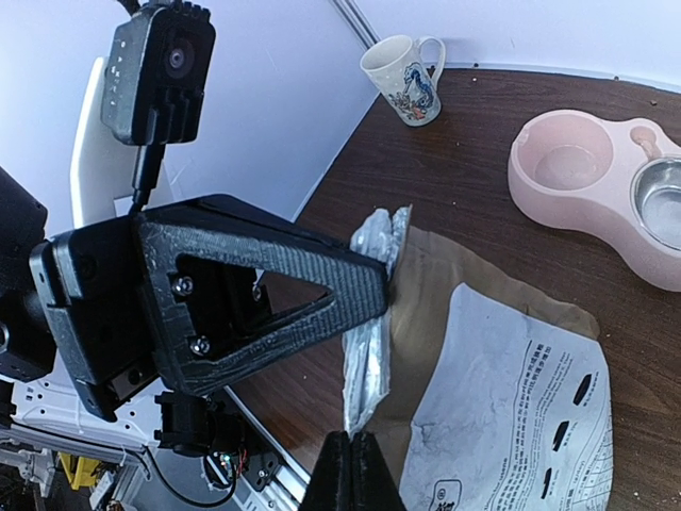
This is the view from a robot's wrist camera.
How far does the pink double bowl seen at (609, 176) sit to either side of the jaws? From here, 28.5 cm right.
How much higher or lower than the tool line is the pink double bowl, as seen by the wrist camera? About 3.7 cm up.
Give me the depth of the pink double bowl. 31.6 cm or so.
